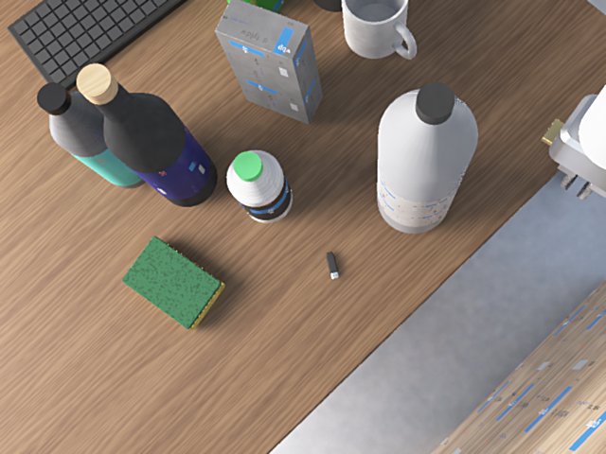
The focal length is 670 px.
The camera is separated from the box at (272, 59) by 70 centimetres.
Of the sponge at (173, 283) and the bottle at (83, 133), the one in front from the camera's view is the bottle.
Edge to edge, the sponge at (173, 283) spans 7 centimetres.
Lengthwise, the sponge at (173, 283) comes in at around 11 centimetres.
